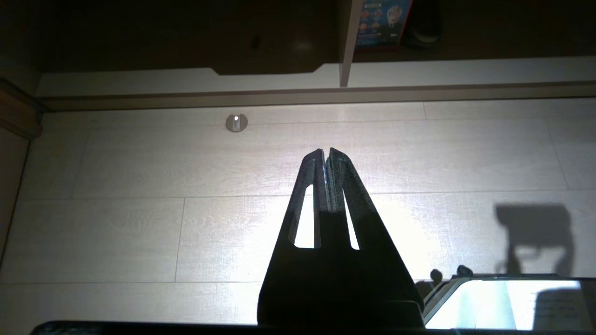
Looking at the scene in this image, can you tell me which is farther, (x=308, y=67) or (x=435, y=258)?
(x=308, y=67)

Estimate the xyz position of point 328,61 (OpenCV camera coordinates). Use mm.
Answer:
(77, -274, 771)

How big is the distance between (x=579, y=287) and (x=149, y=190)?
2.755 feet

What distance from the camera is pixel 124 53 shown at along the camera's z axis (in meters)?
0.80

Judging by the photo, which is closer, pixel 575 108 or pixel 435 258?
pixel 435 258

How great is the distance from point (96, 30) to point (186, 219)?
1.913 ft

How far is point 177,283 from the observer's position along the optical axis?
677 millimetres

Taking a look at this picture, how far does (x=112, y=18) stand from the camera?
83.5cm

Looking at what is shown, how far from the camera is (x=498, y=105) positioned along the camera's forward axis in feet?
2.60

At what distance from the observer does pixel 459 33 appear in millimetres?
779

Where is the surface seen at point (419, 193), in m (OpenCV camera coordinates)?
(0.289, 0.056, 0.725)

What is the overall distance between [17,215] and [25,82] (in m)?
0.33

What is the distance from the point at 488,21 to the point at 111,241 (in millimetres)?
1095

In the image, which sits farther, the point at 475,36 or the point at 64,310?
the point at 475,36

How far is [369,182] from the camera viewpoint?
2.422 feet

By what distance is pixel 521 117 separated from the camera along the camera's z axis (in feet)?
2.56

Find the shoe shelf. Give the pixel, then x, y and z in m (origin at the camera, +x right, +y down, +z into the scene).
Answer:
(419, 70), at (0.300, -0.247, 0.751)

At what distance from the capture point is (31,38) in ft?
2.50
